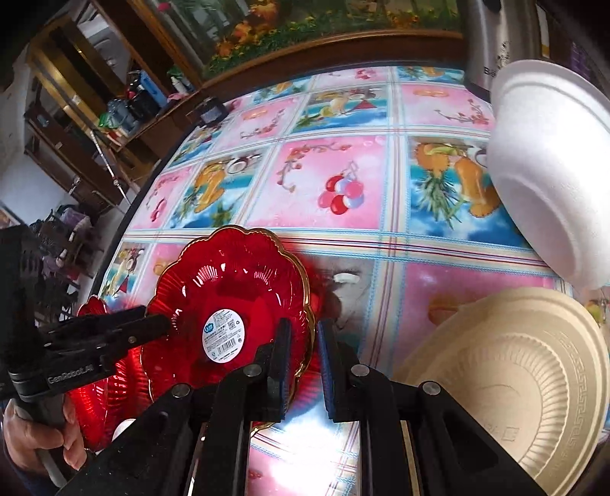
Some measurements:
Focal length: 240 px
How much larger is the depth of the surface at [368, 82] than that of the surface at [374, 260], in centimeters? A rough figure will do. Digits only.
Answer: 13
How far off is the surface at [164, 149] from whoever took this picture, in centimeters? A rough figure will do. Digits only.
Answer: 132
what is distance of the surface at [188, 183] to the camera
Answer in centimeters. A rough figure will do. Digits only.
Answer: 32
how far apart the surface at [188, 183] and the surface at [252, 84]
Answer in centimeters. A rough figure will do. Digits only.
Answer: 106
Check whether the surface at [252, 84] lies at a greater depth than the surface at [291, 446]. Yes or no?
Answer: yes
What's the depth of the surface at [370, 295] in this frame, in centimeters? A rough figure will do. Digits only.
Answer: 15
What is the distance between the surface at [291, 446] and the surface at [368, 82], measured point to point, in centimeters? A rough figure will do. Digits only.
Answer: 46
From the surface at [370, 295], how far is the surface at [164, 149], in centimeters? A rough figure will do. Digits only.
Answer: 177
